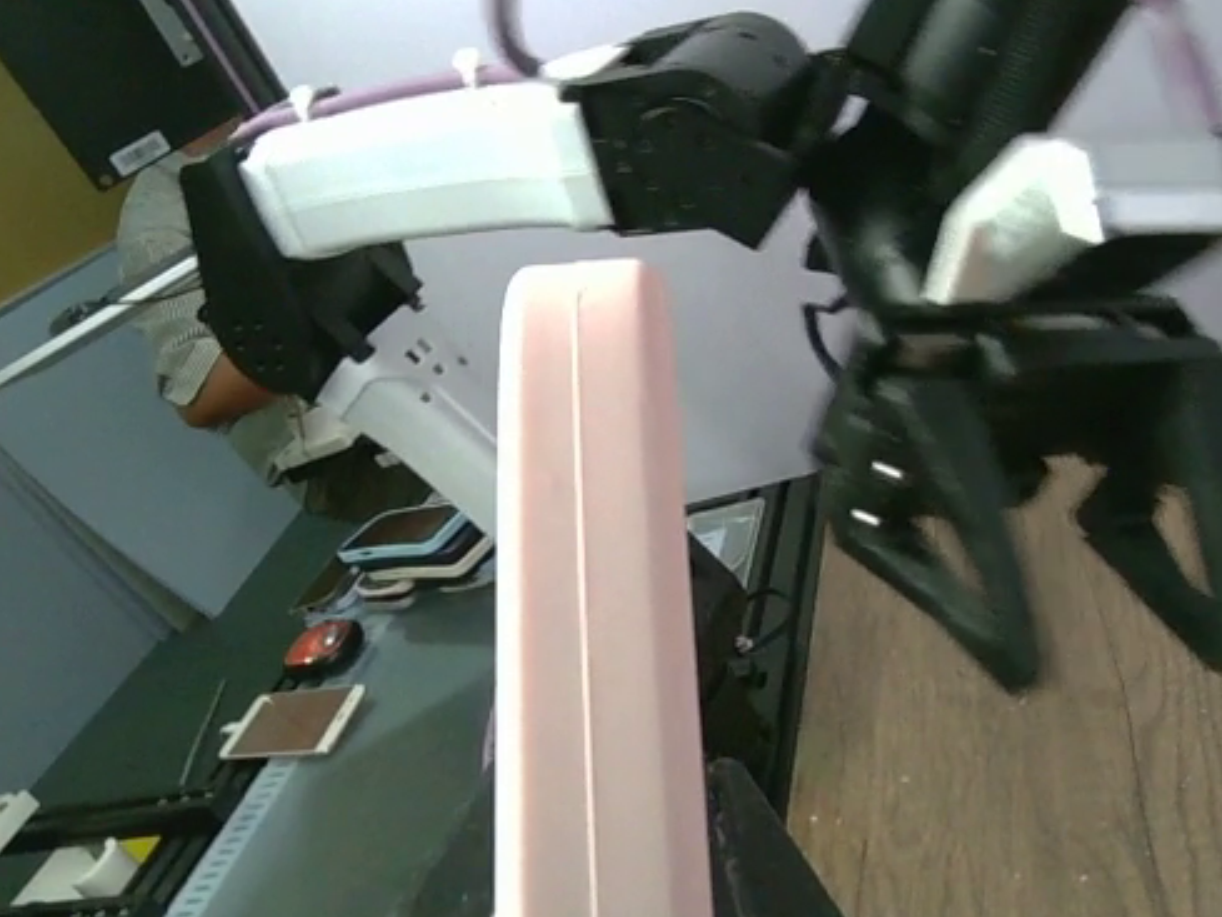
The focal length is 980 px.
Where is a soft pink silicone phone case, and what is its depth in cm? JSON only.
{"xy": [603, 855], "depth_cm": 5.7}
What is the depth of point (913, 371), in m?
0.265
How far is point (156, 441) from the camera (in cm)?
344.3
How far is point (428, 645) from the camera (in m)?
0.902
